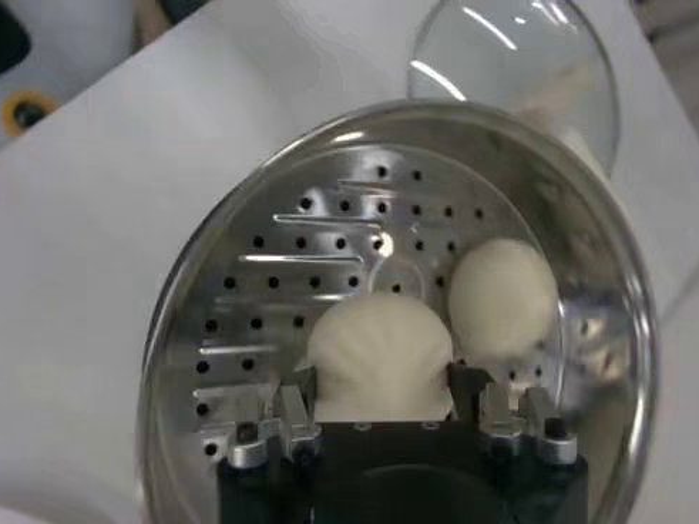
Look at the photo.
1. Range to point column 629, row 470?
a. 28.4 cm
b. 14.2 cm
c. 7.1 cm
a.
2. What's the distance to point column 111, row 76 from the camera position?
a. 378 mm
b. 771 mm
a.
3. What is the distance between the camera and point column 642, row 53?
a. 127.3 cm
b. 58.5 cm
b.
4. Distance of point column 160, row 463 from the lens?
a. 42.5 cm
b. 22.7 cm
b.
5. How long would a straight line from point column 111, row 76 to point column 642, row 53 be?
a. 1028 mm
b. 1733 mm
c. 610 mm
c.
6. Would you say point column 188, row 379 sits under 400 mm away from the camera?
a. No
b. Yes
b.
